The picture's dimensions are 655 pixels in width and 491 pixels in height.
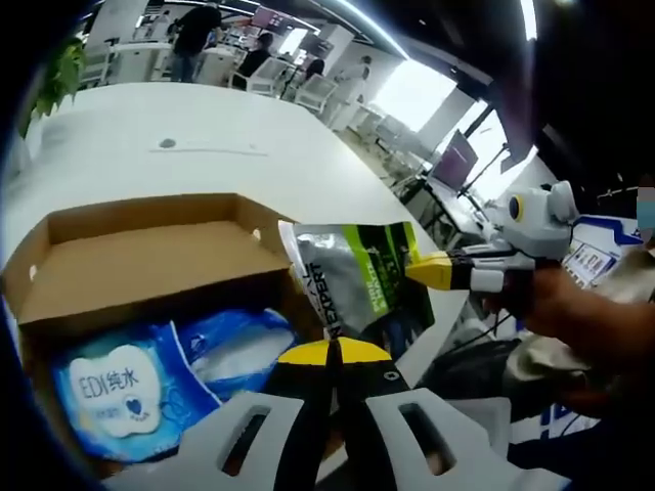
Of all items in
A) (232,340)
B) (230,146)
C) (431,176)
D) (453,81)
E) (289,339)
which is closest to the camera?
(232,340)

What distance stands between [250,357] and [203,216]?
0.638ft

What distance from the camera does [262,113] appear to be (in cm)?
65.6

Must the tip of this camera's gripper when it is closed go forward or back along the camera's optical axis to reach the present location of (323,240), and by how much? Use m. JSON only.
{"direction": "forward", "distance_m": 0.022}

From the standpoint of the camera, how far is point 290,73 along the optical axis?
2.511 meters

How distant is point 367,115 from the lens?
162.25 inches

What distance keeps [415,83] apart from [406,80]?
24.1cm

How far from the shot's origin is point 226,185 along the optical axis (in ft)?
1.117

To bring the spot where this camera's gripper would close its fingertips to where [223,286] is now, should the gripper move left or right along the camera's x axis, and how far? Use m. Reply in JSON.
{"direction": "left", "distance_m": 0.086}

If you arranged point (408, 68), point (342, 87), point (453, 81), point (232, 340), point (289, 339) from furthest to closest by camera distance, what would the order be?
point (408, 68)
point (453, 81)
point (342, 87)
point (289, 339)
point (232, 340)

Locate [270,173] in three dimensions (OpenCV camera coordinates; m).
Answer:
(-0.140, -0.153, 0.435)

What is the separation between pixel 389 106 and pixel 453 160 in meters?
4.783

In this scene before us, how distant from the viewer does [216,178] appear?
0.337 meters

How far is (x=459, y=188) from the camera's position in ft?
2.983

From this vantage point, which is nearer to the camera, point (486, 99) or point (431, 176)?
point (431, 176)

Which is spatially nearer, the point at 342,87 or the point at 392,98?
the point at 342,87

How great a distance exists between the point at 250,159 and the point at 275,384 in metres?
0.469

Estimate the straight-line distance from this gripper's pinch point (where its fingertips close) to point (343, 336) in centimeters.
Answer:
1.4

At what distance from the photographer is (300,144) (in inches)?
24.33

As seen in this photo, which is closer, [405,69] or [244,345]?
[244,345]

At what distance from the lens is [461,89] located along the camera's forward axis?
3.279m

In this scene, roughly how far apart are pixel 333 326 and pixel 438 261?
121 millimetres

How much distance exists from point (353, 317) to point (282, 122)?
2.493 ft

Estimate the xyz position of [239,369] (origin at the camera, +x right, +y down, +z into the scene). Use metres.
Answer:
(-0.078, 0.102, 0.142)

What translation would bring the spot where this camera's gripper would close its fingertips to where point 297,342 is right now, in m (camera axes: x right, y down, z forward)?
(-0.034, 0.043, 0.064)

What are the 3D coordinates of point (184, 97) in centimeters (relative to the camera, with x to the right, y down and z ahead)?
(-50.9, -49.3, 46.4)

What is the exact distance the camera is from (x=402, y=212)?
27.14 inches
